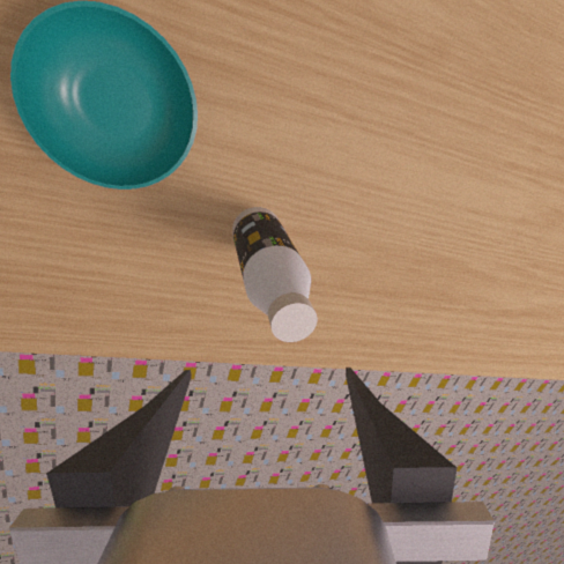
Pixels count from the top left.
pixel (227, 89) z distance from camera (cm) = 28.7
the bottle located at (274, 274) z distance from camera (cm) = 23.8
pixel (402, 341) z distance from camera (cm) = 48.4
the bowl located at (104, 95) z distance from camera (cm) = 26.9
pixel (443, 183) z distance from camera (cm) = 37.4
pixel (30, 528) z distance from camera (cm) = 8.7
